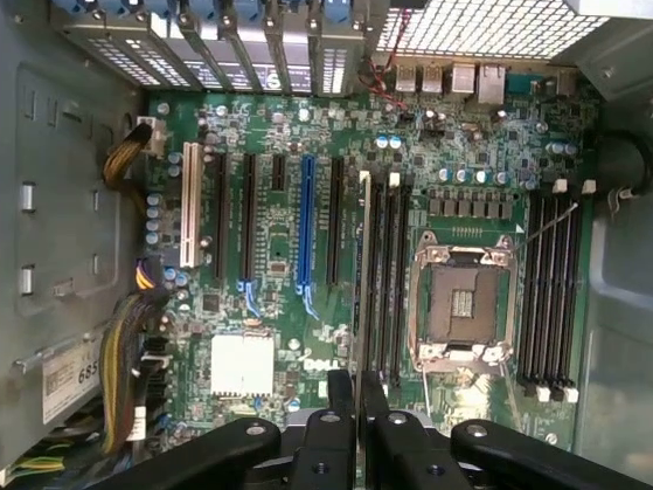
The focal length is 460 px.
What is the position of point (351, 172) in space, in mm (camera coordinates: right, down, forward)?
(17, -51, 328)

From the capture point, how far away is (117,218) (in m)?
0.299

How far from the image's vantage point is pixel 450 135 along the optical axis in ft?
1.076

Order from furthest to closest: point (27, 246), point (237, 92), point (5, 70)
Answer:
point (237, 92), point (27, 246), point (5, 70)

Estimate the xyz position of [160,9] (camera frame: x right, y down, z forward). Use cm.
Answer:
(-7.5, -10.7, 20.6)

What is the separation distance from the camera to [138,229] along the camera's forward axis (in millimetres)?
325

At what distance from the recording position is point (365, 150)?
12.92 inches

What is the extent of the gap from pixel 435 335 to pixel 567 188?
137 millimetres

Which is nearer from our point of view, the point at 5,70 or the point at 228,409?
the point at 5,70

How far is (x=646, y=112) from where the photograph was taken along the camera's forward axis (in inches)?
11.08

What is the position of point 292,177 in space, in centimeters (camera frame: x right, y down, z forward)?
(-2.4, -4.8, 32.8)

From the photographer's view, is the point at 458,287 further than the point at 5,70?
Yes

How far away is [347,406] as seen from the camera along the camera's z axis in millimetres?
121

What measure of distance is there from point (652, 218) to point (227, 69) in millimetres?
272

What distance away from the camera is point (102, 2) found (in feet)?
0.666

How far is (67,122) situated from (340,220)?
175mm

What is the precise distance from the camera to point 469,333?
0.335 m

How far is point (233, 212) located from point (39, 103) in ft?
0.470

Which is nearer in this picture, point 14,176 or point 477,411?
point 14,176

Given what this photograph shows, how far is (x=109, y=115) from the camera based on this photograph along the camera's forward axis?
28.1 centimetres

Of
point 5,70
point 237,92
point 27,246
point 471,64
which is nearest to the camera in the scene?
point 5,70

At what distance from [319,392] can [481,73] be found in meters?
0.246

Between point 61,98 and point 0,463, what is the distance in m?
0.174
